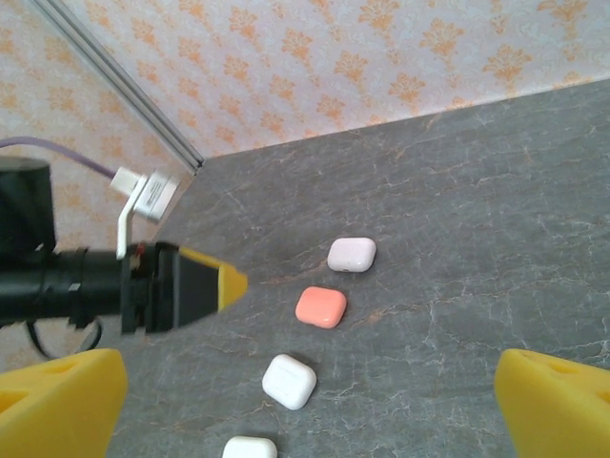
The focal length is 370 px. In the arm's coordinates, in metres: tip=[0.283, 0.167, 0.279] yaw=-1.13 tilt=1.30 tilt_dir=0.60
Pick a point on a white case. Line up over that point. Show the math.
White case: pixel (289, 381)
Where the gripper would land: below the picture
Offset right in the picture ≈ -0.160 m
Offset up in the picture ≈ 0.121 m
Picture right, in the arm's axes = (cos(yaw), sin(yaw)) = (cos(-1.13), sin(-1.13)) = (0.427, -0.904)
Picture up, in the arm's axes = (-sin(yaw), cos(yaw)) = (0.904, 0.427)
Move = offset right * picture right + offset up * picture up = -0.160 * (0.427, -0.904) + 0.121 * (0.904, 0.427) = (0.041, 0.196) m
New position = tip + move = (0.283, 0.167) + (0.041, 0.196) = (0.324, 0.363) m
Length of the move = sqrt(0.041^2 + 0.196^2) = 0.200 m
Lined up already (within 0.02 m)? 0.200 >= 0.02, so no
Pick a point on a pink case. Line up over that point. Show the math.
Pink case: pixel (320, 307)
Where the gripper would land: below the picture
Offset right in the picture ≈ -0.121 m
Offset up in the picture ≈ 0.195 m
Picture right, in the arm's axes = (cos(yaw), sin(yaw)) = (cos(-1.13), sin(-1.13)) = (0.427, -0.904)
Picture up, in the arm's axes = (-sin(yaw), cos(yaw)) = (0.904, 0.427)
Move = offset right * picture right + offset up * picture up = -0.121 * (0.427, -0.904) + 0.195 * (0.904, 0.427) = (0.125, 0.193) m
New position = tip + move = (0.283, 0.167) + (0.125, 0.193) = (0.408, 0.360) m
Length of the move = sqrt(0.125^2 + 0.193^2) = 0.230 m
Lined up already (within 0.02 m)? 0.230 >= 0.02, so no
